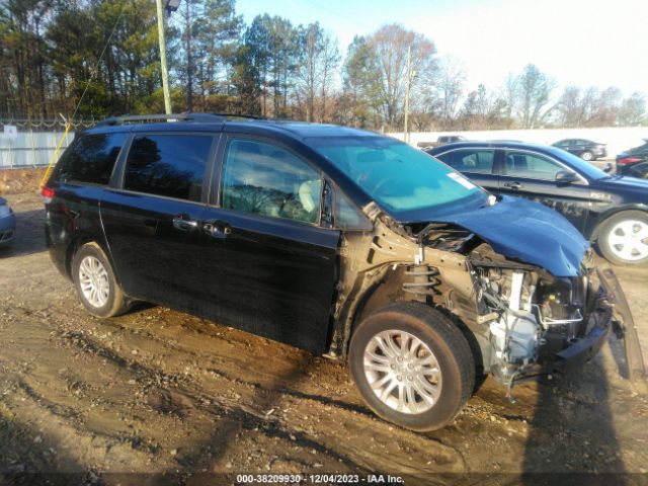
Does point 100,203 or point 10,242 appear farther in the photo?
point 10,242

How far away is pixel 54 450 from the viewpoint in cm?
282

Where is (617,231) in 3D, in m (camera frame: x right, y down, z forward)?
(4.03, -0.16, 6.75)

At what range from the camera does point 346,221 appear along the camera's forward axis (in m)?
3.16

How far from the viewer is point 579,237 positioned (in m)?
3.77

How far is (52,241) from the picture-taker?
5.07 metres

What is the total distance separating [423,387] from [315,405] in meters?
0.78

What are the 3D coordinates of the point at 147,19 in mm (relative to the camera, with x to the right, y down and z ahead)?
(-13554, -17127, 37625)

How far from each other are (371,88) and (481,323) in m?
61.4

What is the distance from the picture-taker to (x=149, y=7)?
37.1m

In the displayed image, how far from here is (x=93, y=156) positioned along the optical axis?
477 cm

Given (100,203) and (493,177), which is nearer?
(100,203)

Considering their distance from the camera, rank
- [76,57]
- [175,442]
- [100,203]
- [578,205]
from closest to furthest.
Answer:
[175,442] < [100,203] < [578,205] < [76,57]

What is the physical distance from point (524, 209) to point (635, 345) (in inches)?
49.9

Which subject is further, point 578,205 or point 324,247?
point 578,205

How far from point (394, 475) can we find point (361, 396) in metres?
0.63

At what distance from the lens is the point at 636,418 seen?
3178mm

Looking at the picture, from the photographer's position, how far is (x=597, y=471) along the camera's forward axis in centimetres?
267

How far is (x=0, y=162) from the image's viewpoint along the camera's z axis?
2150 cm

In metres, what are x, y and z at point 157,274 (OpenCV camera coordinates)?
(-1.41, 0.27, 4.14)

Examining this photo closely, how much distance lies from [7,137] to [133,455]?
907 inches

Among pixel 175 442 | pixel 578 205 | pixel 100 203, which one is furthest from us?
pixel 578 205

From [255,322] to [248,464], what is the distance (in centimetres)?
110
